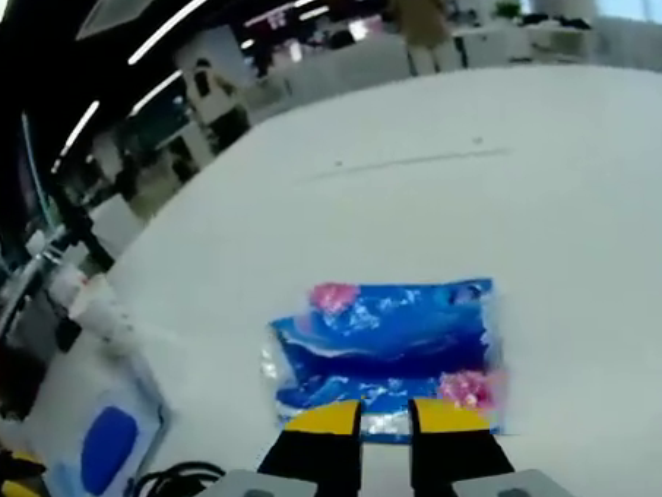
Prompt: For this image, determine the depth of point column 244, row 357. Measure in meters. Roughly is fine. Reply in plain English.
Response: 0.22 meters, roughly.

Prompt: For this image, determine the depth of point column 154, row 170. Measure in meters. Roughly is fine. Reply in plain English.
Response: 3.83 meters, roughly.

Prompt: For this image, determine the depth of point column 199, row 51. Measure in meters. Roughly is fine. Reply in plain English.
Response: 3.21 meters, roughly.

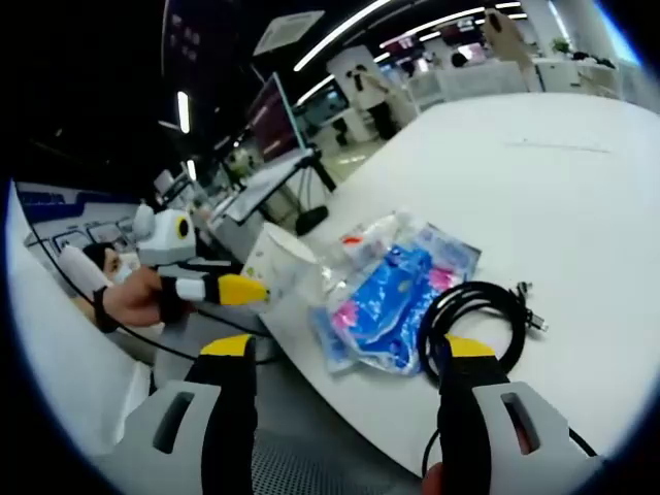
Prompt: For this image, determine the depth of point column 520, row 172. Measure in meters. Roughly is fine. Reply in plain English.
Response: 0.27 meters, roughly.

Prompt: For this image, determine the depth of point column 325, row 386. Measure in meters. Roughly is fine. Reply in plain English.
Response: 0.21 meters, roughly.

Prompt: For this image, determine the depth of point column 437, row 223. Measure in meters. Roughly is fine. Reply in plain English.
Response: 0.31 meters, roughly.

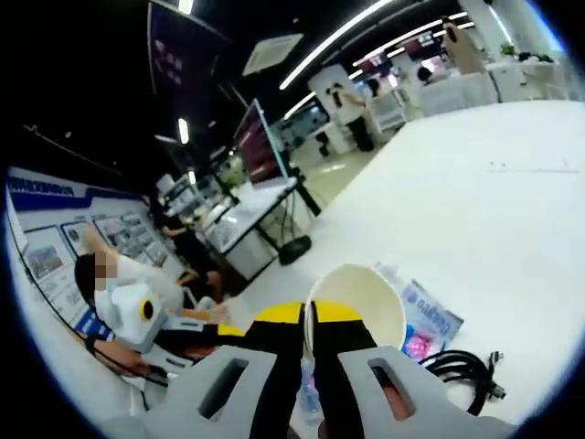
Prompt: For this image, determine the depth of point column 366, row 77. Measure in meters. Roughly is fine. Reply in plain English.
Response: 2.74 meters, roughly.

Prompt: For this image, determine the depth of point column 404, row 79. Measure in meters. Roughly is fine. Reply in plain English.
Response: 2.34 meters, roughly.

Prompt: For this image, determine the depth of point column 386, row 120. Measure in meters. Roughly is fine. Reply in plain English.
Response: 2.46 meters, roughly.

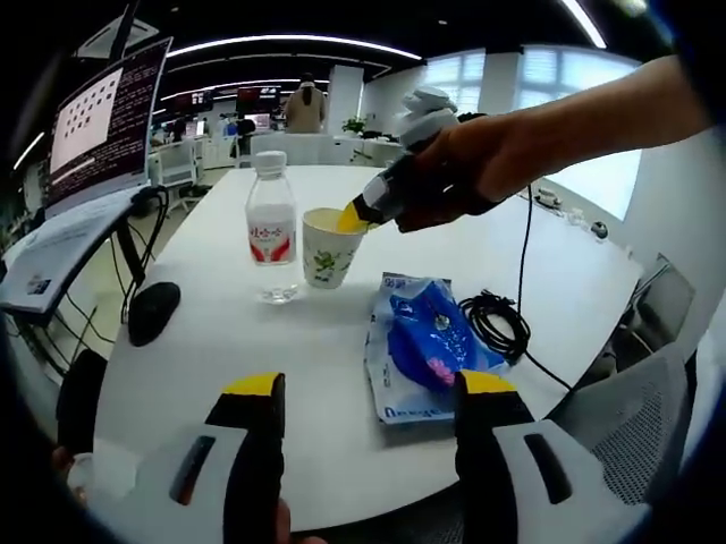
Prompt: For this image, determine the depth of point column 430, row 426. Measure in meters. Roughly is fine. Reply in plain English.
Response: 0.17 meters, roughly.

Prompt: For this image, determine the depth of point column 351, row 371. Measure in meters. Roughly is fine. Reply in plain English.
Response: 0.22 meters, roughly.

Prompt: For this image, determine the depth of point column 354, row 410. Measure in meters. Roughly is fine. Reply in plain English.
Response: 0.18 meters, roughly.

